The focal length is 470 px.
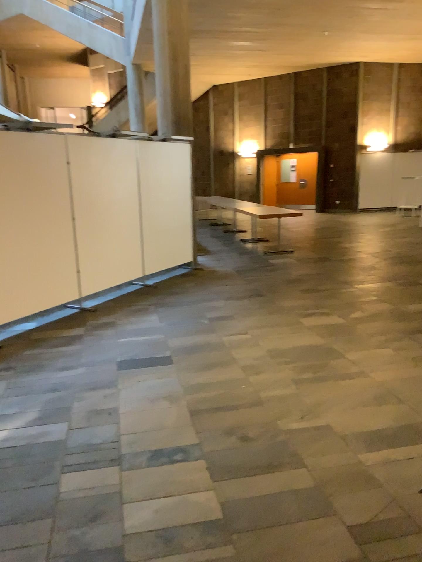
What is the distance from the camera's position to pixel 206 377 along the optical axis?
357cm

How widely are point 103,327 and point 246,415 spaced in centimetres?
214

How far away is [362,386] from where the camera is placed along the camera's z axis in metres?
3.38

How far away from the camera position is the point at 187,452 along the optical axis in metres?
2.64

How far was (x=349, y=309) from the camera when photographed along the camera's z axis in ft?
15.9

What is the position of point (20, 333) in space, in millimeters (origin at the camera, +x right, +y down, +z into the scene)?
(-1866, 578, 4605)

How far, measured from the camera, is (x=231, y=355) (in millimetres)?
3975

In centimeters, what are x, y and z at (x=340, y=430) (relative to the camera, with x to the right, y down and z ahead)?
(79, 94, 284)

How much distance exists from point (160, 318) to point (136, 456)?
234 cm

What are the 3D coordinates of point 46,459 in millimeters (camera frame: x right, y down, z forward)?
(-906, 1018, 2596)

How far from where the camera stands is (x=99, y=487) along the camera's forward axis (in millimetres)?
2350

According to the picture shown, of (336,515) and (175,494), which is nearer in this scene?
(336,515)

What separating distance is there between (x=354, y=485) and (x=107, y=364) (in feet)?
7.14

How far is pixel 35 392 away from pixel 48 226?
6.51ft

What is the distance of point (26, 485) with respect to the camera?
2.39 metres

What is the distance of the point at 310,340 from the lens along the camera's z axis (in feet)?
13.9

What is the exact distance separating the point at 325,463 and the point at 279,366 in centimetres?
126

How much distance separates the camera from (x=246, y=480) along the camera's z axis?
238 centimetres

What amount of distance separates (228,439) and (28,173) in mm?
3223
